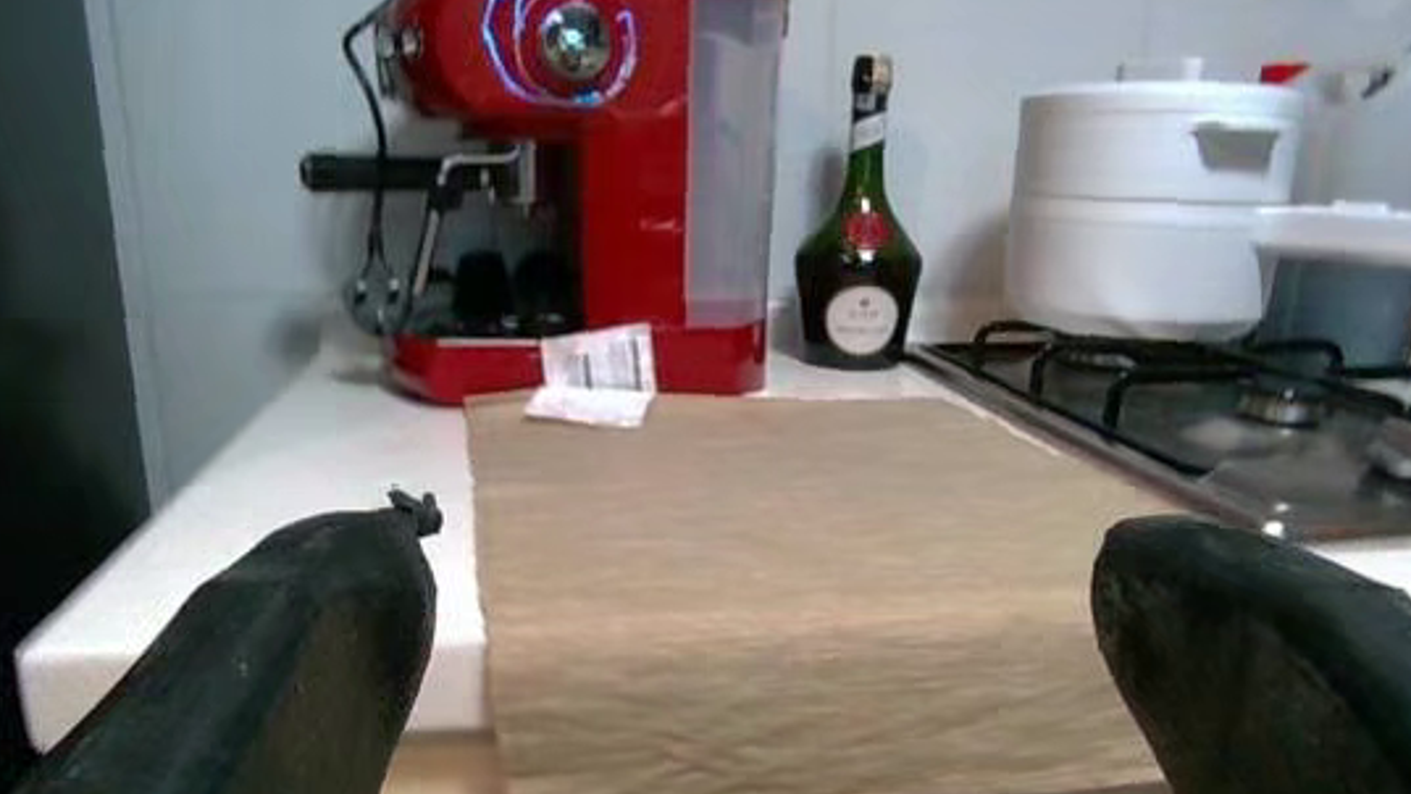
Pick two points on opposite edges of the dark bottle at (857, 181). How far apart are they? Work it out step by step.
Actual size ≈ 23.1 cm
Edge pixels: (857, 56), (857, 361)
Apparent size = 361 - 56 = 305 px
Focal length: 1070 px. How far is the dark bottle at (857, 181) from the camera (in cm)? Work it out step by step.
Depth = focal length * actual size / apparent size = 1070 * 23.1 / 305 = 81.0 cm
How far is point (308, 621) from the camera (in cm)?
7.3
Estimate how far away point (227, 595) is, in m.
0.074
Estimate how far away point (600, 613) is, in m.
0.380
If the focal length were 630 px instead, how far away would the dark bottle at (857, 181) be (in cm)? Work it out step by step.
Depth = focal length * actual size / apparent size = 630 * 23.1 / 305 = 47.7 cm
